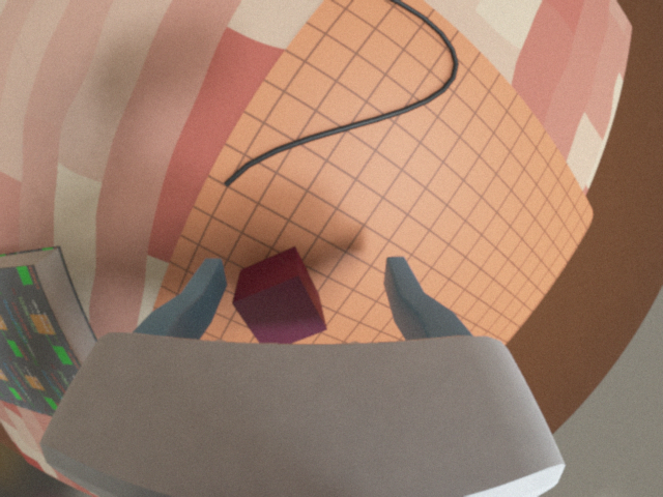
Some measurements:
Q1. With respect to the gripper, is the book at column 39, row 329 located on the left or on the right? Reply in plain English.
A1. left

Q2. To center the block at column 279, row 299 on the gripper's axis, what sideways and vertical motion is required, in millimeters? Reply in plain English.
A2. Correction is 11 millimeters to the left and 7 millimeters down.

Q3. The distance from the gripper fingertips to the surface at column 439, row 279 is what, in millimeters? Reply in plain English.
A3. Something like 94 millimeters.

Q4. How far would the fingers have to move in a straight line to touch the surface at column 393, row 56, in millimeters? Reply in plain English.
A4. My estimate: 116 millimeters.

